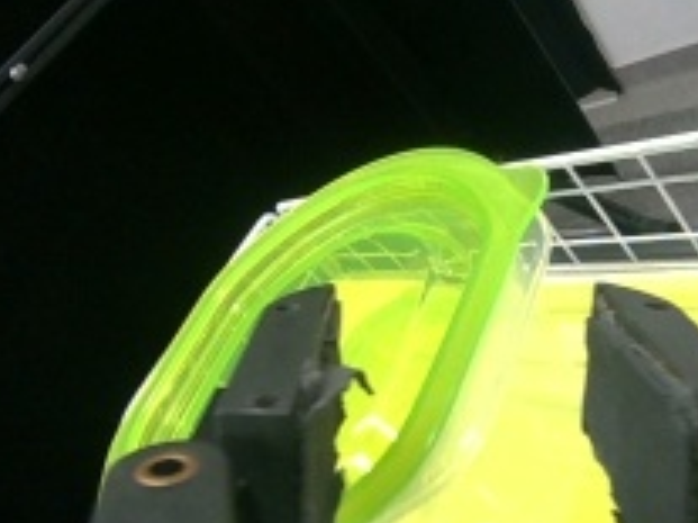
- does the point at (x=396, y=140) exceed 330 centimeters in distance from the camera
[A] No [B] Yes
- A
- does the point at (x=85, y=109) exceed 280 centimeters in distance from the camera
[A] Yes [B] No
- B
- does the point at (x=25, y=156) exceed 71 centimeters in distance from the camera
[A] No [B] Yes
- B
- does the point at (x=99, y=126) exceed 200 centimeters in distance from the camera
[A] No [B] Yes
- A
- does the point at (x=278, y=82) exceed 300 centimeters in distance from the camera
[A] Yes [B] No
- B
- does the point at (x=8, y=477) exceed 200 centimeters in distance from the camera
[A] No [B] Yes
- A
